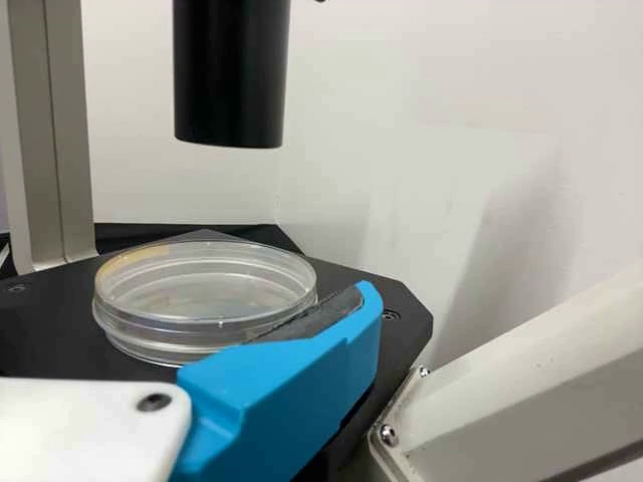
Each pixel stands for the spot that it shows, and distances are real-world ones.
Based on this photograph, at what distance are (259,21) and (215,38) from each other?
0.056 ft

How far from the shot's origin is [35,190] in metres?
0.249

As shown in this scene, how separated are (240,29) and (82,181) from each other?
0.517ft

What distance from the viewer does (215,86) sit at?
0.167m

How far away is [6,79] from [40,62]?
1.9cm

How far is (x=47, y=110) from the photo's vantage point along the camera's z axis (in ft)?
0.801

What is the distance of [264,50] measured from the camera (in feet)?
0.550

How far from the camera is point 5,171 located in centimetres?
24.7

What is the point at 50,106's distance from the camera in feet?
0.805

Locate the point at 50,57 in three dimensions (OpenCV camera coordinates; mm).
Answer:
(-142, -96, 239)

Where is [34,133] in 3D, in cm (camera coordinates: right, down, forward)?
(-15.2, -5.7, 24.2)

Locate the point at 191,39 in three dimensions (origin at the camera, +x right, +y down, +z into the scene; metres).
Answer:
(-0.047, -0.072, 0.164)

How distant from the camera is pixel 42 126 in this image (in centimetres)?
24.4

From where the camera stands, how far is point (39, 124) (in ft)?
0.795

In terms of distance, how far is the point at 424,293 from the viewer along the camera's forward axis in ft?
1.585
